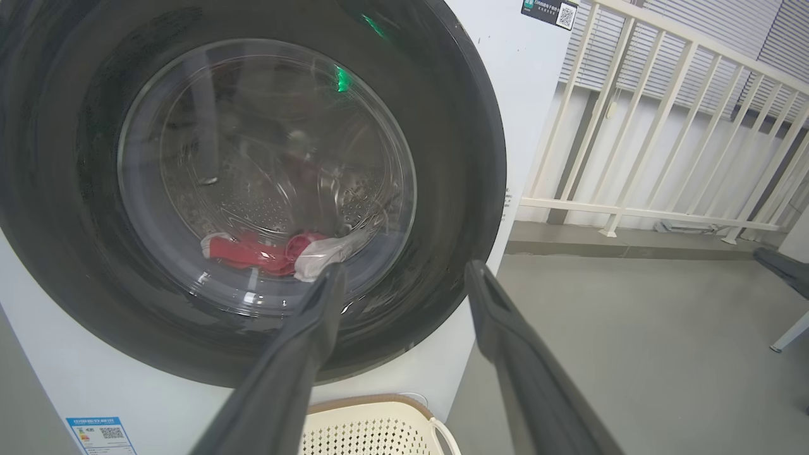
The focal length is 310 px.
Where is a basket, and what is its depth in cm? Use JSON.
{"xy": [377, 424], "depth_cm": 47.0}
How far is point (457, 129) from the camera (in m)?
0.302
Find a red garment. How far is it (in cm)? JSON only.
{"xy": [243, 253], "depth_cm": 41.4}
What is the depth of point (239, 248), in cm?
41.2
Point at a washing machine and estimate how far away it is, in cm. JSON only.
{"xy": [150, 185], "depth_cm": 31.6}
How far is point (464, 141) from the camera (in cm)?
30.7
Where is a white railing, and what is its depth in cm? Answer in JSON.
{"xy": [734, 169], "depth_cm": 157.2}
